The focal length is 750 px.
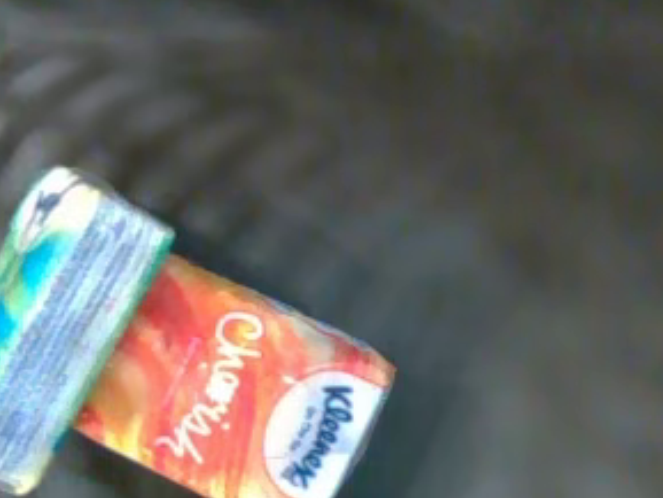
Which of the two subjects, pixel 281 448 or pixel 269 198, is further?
pixel 269 198

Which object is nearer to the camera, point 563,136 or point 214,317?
point 214,317

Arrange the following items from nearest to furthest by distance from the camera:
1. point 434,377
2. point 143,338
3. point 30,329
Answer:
point 30,329 < point 143,338 < point 434,377

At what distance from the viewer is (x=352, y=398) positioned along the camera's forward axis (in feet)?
0.640

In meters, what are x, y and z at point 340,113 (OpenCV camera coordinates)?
(0.003, -0.040, 0.229)

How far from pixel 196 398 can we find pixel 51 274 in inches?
1.89

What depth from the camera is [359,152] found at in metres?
0.228

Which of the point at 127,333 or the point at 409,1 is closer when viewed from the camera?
the point at 127,333

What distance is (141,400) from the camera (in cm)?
19.2

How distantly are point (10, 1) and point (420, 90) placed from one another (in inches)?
4.85

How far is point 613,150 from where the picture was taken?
23.0cm

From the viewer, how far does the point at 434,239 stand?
0.742 feet

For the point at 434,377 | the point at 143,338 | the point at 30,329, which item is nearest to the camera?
the point at 30,329

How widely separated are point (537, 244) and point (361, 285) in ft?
0.181

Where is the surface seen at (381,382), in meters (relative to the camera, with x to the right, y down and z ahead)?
(0.014, 0.036, 0.198)

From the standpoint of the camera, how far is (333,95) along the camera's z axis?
22.9 cm

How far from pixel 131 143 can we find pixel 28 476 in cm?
10.1

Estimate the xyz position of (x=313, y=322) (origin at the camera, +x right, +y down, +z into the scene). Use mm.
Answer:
(-5, 20, 205)

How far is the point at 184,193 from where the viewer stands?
226mm

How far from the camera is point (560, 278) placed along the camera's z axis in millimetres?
226

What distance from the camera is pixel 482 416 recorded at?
221mm

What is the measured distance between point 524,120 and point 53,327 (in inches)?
5.80

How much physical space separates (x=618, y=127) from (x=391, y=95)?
0.231 feet
